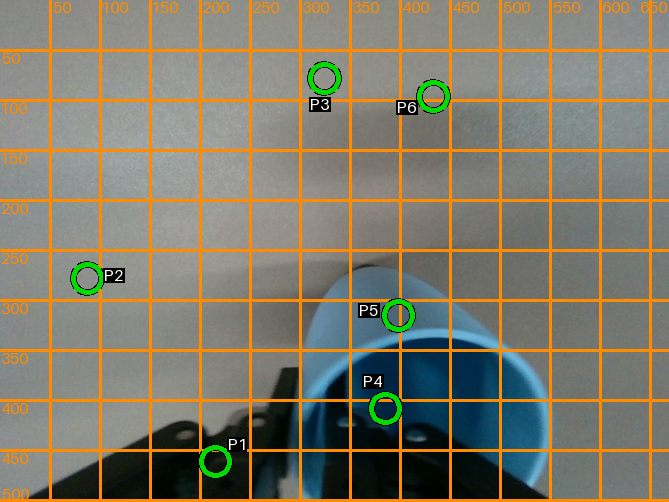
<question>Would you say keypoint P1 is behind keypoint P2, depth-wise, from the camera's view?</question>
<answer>No.</answer>
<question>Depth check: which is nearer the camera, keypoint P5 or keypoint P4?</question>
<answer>Keypoint P5.</answer>
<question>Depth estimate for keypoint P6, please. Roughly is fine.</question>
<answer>0.19 m.</answer>
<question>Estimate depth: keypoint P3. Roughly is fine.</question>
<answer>0.18 m.</answer>
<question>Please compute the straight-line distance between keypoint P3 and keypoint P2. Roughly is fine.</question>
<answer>0.15 m.</answer>
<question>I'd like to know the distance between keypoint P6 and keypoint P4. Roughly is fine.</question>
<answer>0.15 m.</answer>
